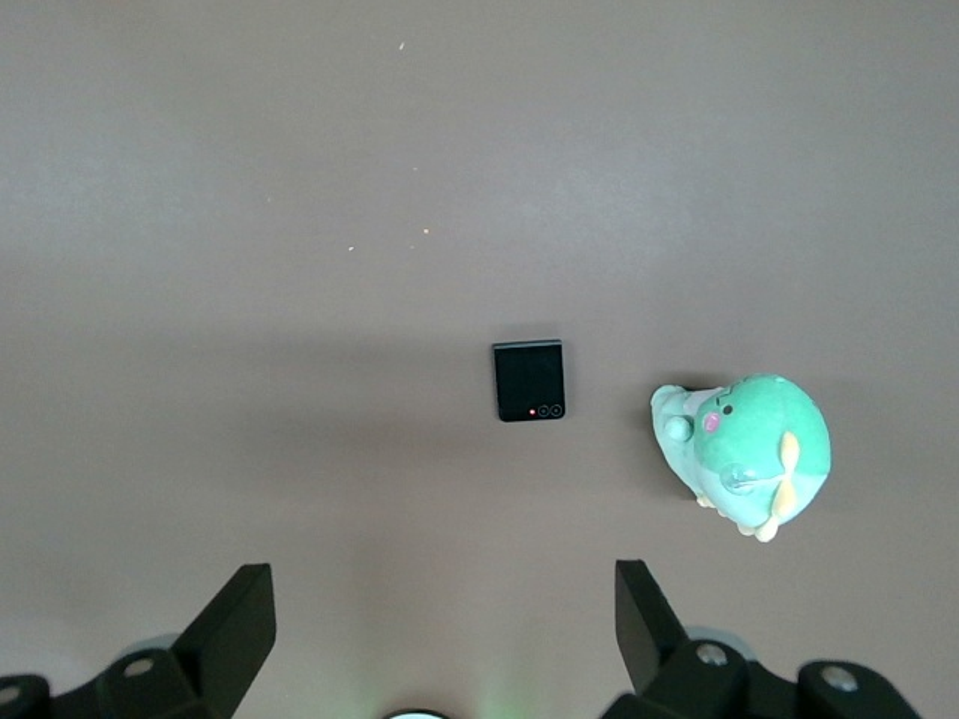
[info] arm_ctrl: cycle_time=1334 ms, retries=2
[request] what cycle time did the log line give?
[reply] the cycle time was 1334 ms.
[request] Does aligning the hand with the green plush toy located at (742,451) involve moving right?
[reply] Yes.
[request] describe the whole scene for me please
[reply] it's a view of a plain grey surface with a few tiny light specks on it. a small dark device with camera lenses sits near the middle, and a mint green stuffed toy with a pink cheek and a pale yellow bow-like piece is off to the right. two black gripper fingers reach in from the bottom corners.
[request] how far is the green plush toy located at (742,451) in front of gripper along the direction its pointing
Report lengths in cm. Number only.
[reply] 27.9
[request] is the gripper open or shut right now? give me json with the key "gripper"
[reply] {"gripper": "open"}
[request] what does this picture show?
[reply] a small dark flip-style phone and a green plush toy lie on a plain grey surface, with black gripper fingers poking in at the bottom.
